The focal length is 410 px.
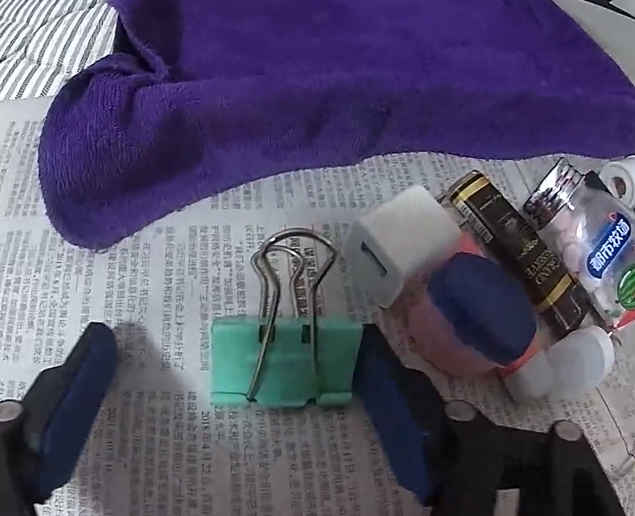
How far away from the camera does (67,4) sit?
203 millimetres

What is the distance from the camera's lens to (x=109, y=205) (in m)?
0.12

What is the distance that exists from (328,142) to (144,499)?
136 millimetres

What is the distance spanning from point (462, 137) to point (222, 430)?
150mm

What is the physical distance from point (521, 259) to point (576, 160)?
4.22 inches

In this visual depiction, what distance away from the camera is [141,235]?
0.431ft

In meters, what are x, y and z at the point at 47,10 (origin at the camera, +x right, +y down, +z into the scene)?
(-0.182, -0.175, 0.197)

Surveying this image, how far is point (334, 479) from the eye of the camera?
104 millimetres

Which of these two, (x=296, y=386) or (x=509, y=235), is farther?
(x=509, y=235)

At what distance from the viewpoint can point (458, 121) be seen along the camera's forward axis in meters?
0.16

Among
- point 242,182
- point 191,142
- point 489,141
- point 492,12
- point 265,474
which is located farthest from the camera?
point 492,12

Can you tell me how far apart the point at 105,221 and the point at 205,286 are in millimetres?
40

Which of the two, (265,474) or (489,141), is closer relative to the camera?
(265,474)

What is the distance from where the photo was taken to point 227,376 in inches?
4.22

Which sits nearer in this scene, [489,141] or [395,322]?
[395,322]

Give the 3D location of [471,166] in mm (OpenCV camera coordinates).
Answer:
(74, -41, 178)

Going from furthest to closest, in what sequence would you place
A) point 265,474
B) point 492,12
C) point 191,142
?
1. point 492,12
2. point 191,142
3. point 265,474

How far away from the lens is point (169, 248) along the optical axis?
0.433ft

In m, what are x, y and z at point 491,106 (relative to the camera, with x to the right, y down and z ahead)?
(0.079, -0.062, 0.157)

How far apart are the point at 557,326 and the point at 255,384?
0.12m

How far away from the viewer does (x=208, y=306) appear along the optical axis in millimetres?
125

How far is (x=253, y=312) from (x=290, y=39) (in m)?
0.15

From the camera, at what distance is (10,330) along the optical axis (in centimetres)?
10.4
